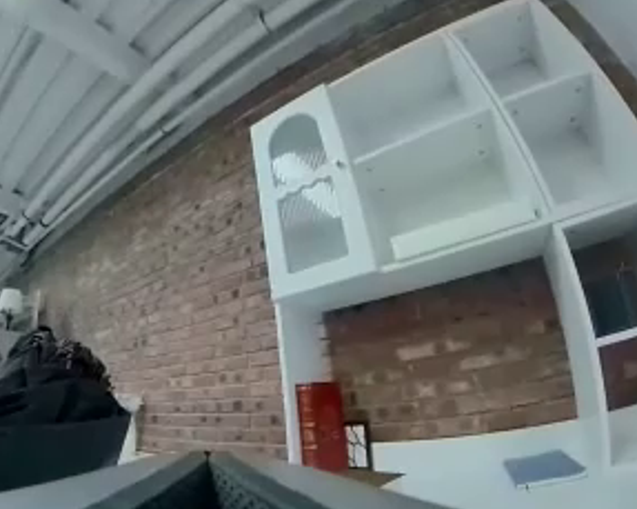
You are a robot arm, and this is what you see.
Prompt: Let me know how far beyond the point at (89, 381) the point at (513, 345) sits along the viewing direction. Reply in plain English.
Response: 0.74 m farther.

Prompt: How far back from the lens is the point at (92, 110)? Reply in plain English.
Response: The camera is 1.84 m from the point at (92, 110).

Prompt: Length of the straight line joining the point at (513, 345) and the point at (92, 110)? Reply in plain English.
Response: It's about 2.55 m.

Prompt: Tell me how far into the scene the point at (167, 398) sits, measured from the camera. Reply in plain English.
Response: 1.41 m.

